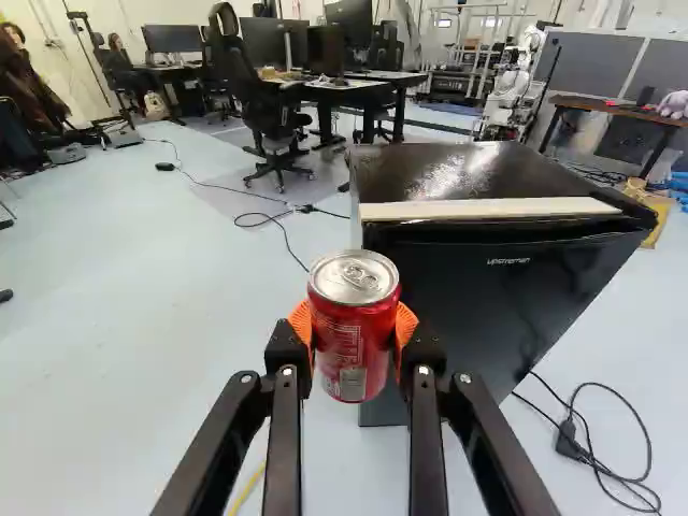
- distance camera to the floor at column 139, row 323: 1.20 m
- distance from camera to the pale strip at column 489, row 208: 0.42 m
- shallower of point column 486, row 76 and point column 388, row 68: Point column 388, row 68
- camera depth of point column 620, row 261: 0.44 m
